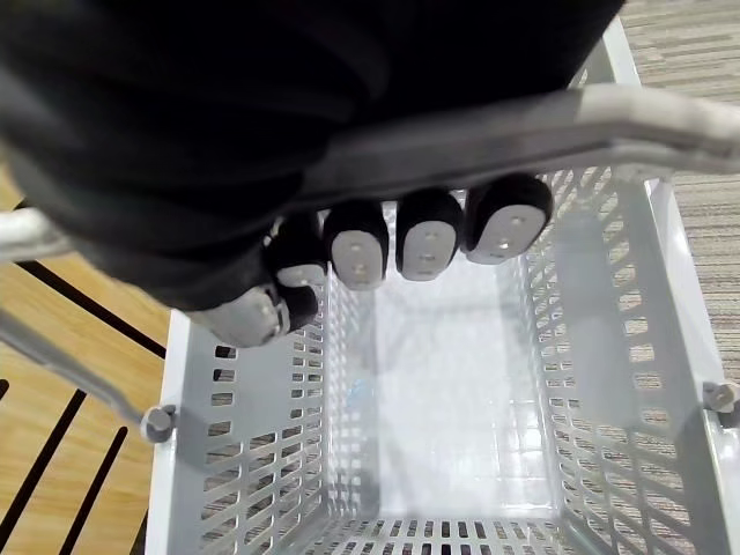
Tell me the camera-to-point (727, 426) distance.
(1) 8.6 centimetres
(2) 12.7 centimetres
2
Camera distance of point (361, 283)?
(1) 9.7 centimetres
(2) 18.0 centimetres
1
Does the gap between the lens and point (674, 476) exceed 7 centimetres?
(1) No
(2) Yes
2
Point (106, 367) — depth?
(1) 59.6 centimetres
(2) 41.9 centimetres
2
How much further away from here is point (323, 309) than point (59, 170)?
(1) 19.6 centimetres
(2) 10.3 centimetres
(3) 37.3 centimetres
3
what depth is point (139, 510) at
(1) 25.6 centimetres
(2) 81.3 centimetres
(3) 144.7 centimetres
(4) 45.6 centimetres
4
